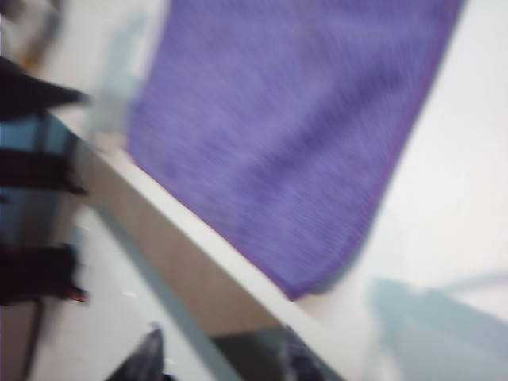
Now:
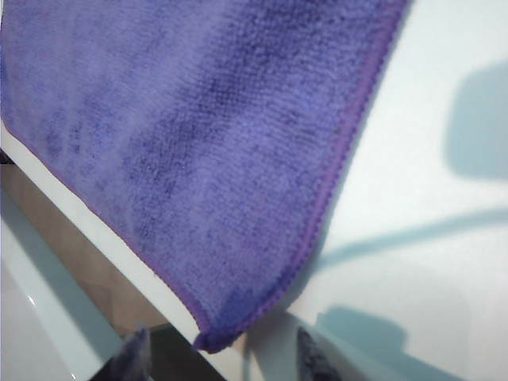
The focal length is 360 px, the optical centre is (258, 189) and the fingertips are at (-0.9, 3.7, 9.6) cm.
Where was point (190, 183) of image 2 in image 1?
[280, 196]
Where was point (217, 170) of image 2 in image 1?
[300, 187]
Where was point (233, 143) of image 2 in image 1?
[313, 170]
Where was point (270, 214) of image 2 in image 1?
[335, 215]
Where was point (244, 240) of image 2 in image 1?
[315, 233]
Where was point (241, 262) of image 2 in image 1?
[312, 247]
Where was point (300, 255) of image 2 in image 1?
[354, 239]
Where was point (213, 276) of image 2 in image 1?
[291, 259]
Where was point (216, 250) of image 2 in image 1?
[294, 241]
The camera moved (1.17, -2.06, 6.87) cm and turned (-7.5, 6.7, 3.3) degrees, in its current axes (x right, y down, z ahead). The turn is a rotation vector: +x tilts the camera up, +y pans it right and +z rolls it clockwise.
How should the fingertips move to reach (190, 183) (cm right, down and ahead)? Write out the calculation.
Match in image 1: (280, 196)
Lens distortion: small
Corrected for the turn = (280, 196) rotated by (7.5, -6.7, -3.3) degrees = (237, 149)
Parallax in x = 237 - 190 = 47 px
Pixels from centre = 237 - 258 = -21 px
Depth = (focal length * move right - pixels from centre * move ahead) / parallax = (360 * 1.17 - (-21) * 6.87) / 47 = (421.2 - (-144.27)) / 47 = 565.47 / 47 = 12.0 cm
Right of the camera = (x - centre x) * depth / focal length = (190 - 258) * 12.0 / 360 = -2.3 cm
Down from the camera = (y - centre y) * depth / focal length = (183 - 189) * 12.0 / 360 = -0.2 cm
Offset = (right, down, depth) - fingertips = (-2.3, -0.2, 12.0) - (-0.9, 3.7, 9.6) = (-1.4, -3.9, 2.4) cm
Would the fingertips close on that exact spot? no
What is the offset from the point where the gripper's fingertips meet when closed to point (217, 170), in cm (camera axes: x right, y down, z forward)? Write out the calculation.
Match in image 1: (300, 187)
Lens distortion: small
Corrected for the turn = (300, 187) rotated by (7.5, -6.7, -3.3) degrees = (256, 138)
Parallax in x = 256 - 217 = 39 px
Pixels from centre = 256 - 258 = -2 px
Depth = (focal length * move right - pixels from centre * move ahead) / parallax = (360 * 1.17 - (-2) * 6.87) / 39 = (421.2 - (-13.74)) / 39 = 434.94 / 39 = 11.2 cm
Right of the camera = (x - centre x) * depth / focal length = (217 - 258) * 11.2 / 360 = -1.3 cm
Down from the camera = (y - centre y) * depth / focal length = (170 - 189) * 11.2 / 360 = -0.6 cm
Offset = (right, down, depth) - fingertips = (-1.3, -0.6, 11.2) - (-0.9, 3.7, 9.6) = (-0.4, -4.3, 1.6) cm
Would the fingertips close on that exact spot? no
